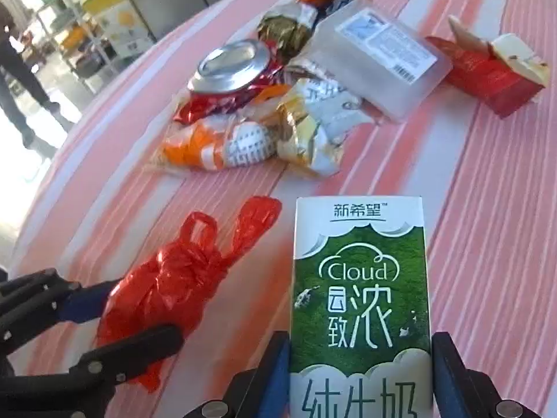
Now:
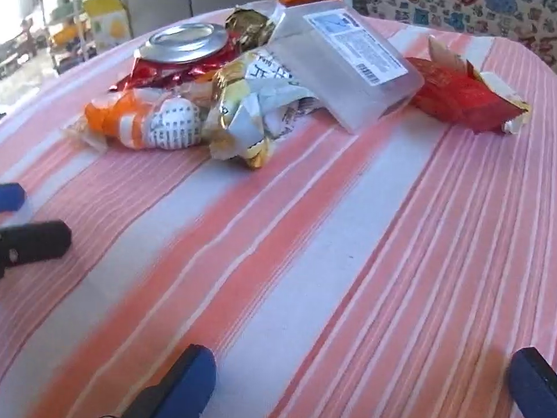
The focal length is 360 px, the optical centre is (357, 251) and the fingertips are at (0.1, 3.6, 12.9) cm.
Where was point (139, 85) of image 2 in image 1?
[203, 115]
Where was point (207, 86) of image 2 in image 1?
[269, 109]
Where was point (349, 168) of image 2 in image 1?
[404, 159]
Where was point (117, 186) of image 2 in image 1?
[212, 206]
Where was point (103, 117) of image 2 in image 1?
[183, 153]
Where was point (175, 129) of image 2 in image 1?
[251, 151]
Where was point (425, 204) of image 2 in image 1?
[468, 185]
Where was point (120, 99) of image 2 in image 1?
[193, 134]
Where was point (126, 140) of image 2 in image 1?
[209, 167]
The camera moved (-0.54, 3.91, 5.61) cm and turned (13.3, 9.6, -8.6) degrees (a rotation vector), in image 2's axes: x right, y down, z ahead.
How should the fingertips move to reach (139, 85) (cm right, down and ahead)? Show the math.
Same point in image 1: (203, 115)
Lens distortion: too large to triangulate
Depth by eye: about 18.2 cm
Right of the camera: about -14.0 cm
Down from the camera: about -10.6 cm
From the fingertips = (right, down, depth) - fingertips = (-14.0, -10.6, 18.2) - (0.1, 3.6, 12.9) = (-14.1, -14.2, 5.3) cm
Is that point where the fingertips would close? no
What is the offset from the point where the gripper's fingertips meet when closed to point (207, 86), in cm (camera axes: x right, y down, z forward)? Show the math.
Same point in image 1: (269, 109)
Lens distortion: too large to triangulate
Depth by eye: about 17.6 cm
Right of the camera: about -8.5 cm
Down from the camera: about -9.3 cm
From the fingertips = (right, down, depth) - fingertips = (-8.5, -9.3, 17.6) - (0.1, 3.6, 12.9) = (-8.6, -12.9, 4.7) cm
Is that point where the fingertips would close? no
